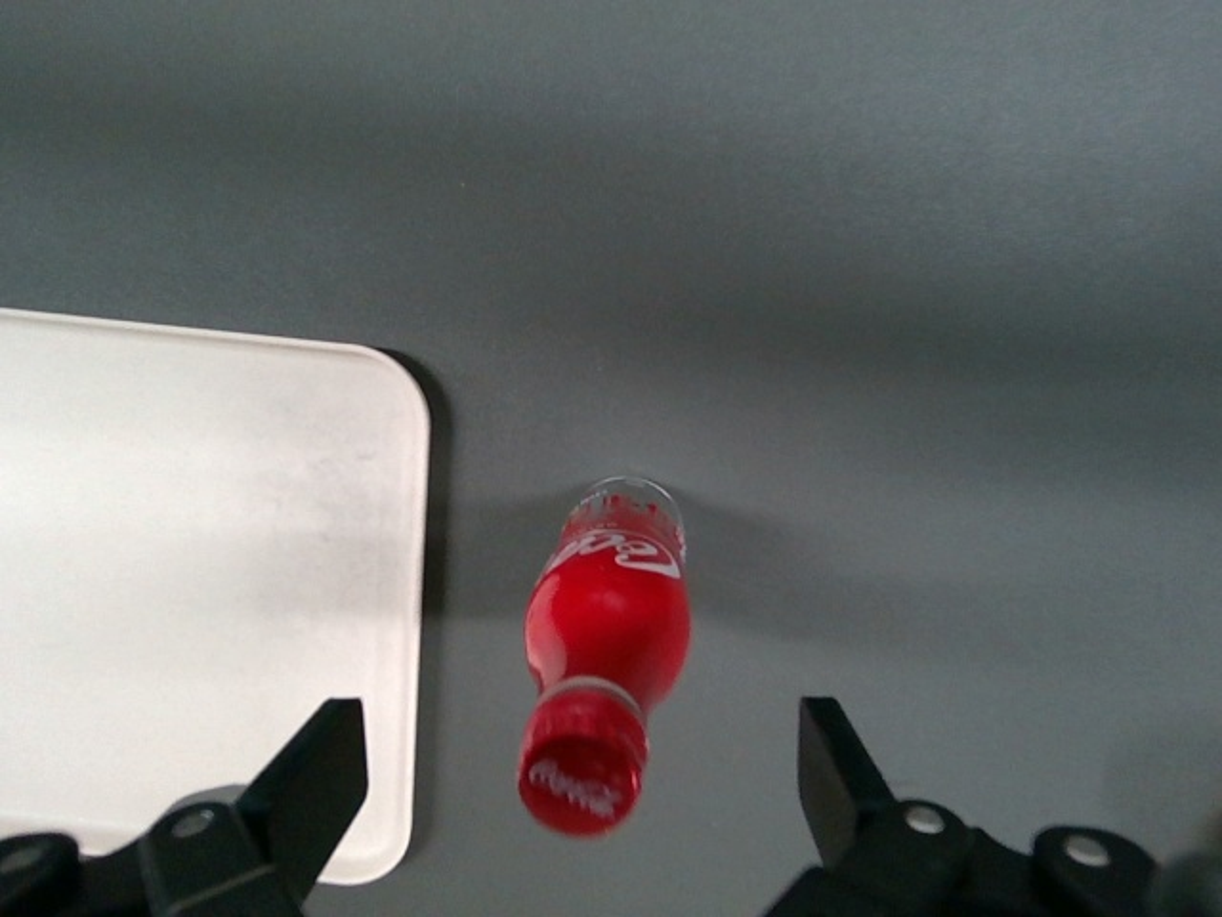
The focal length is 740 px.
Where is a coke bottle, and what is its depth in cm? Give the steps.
Position in the image: (608, 621)
Opposite edges: (528, 652), (682, 660)
Apparent span = sqrt((682 - 528)^2 + (660 - 652)^2) = 154 px
Physical span ≈ 4.3 cm
Distance from the camera = focal length * physical span / apparent span = 740 * 4.3 / 154 = 20.7 cm
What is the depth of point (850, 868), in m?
0.082
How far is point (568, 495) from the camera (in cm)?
32.6
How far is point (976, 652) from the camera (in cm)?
33.5
